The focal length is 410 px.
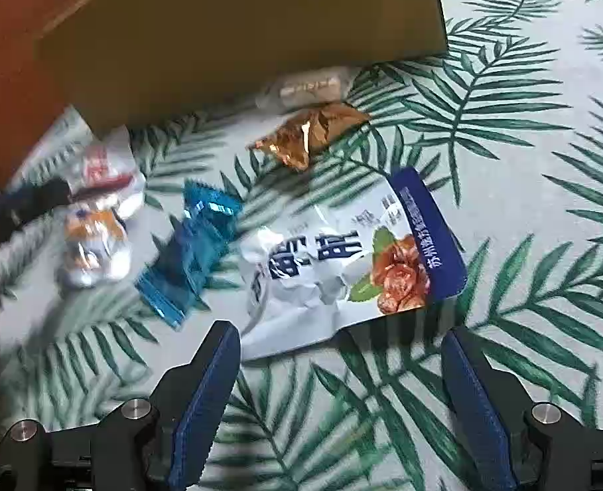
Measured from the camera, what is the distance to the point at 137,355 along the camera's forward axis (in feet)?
0.572

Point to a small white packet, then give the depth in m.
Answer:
(311, 87), 0.233 m

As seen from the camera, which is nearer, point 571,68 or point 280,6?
point 571,68

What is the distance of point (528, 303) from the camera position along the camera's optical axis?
122mm

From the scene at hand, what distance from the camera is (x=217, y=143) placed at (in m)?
0.260

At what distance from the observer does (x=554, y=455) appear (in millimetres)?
59

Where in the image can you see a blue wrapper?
(192,249)

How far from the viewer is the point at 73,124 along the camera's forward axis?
44.2 centimetres

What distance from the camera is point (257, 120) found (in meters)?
0.259

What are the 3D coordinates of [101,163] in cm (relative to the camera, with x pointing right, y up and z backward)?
(-15.9, 6.2, -29.0)

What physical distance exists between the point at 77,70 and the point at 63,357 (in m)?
0.222

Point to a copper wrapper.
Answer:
(308,133)

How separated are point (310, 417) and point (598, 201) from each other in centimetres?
13.7

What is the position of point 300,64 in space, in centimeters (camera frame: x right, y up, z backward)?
(-0.3, 12.1, -25.5)

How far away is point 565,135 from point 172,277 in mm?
196

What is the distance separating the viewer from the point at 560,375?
103 mm

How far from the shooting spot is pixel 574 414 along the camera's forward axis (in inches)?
3.69

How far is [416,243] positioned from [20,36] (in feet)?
3.481

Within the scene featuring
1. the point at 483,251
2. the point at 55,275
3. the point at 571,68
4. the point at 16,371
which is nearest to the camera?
the point at 483,251

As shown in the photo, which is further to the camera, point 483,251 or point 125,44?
point 125,44

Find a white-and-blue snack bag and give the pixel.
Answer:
(351, 263)
